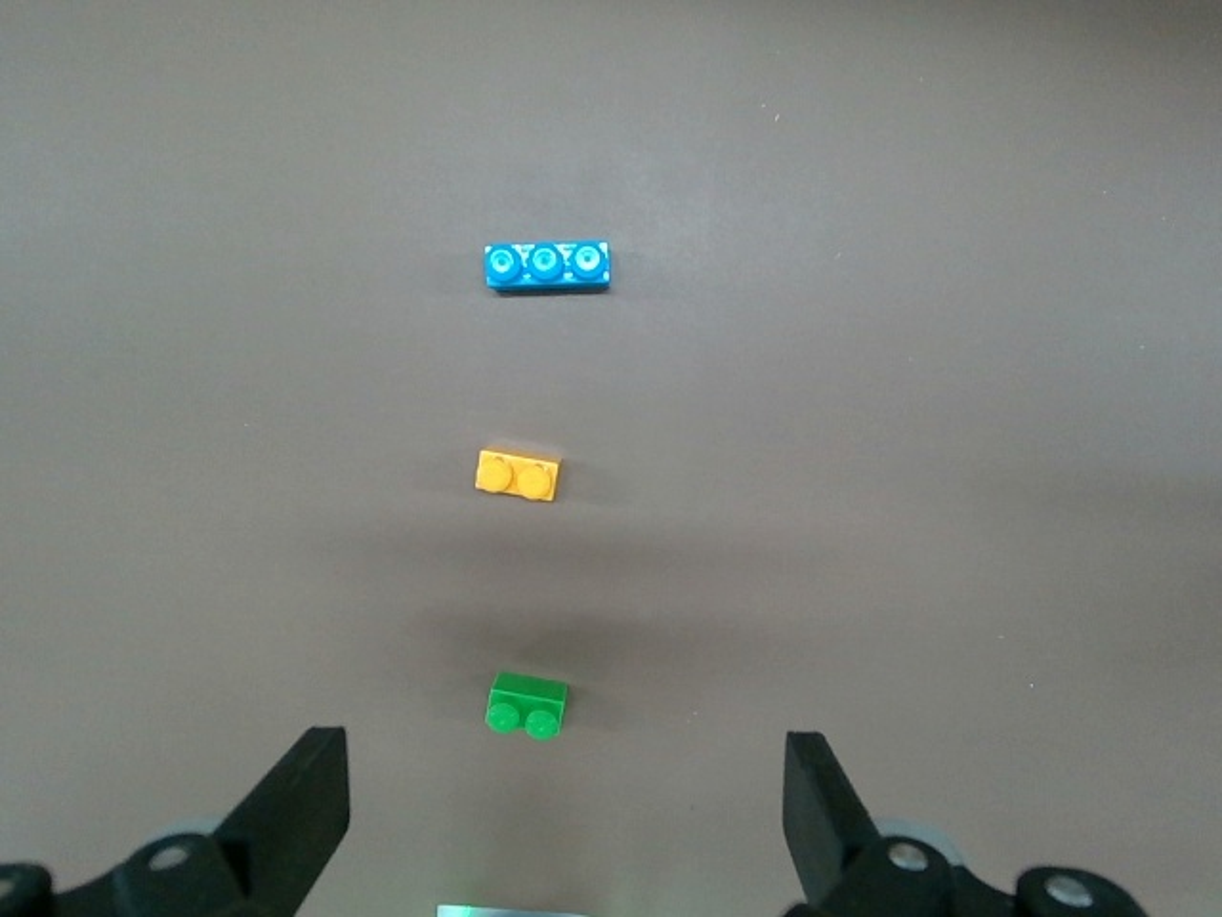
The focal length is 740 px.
Would a finger opening of 2 inches be too small for the green two-stud brick at pixel (529, 707)? (Y/N) Answer: Y.
The green two-stud brick at pixel (529, 707) doesn't move. Which direction in the frame, up or down, does the blue three-stud brick at pixel (547, 262) have to travel to reach it? Answer: Down.
Which way does the green two-stud brick at pixel (529, 707) have to go in the picture to reach the yellow block at pixel (518, 474)? Up or down? Answer: Up.
